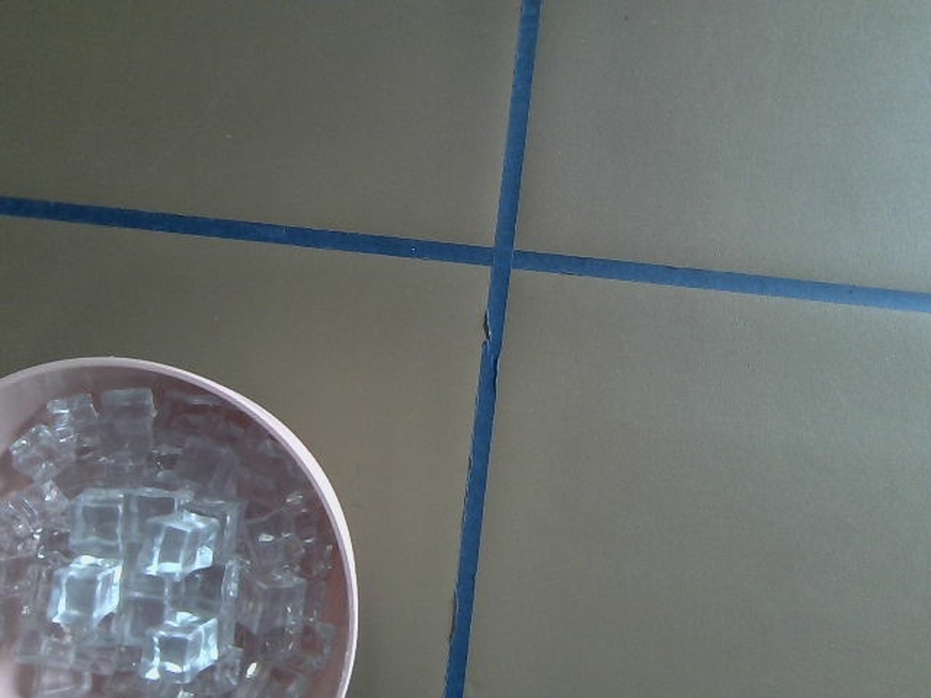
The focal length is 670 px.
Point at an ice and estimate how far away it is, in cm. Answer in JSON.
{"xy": [179, 541], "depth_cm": 30.5}
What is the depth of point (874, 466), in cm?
35.5
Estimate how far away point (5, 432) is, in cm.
30.2
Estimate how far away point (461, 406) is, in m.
0.358
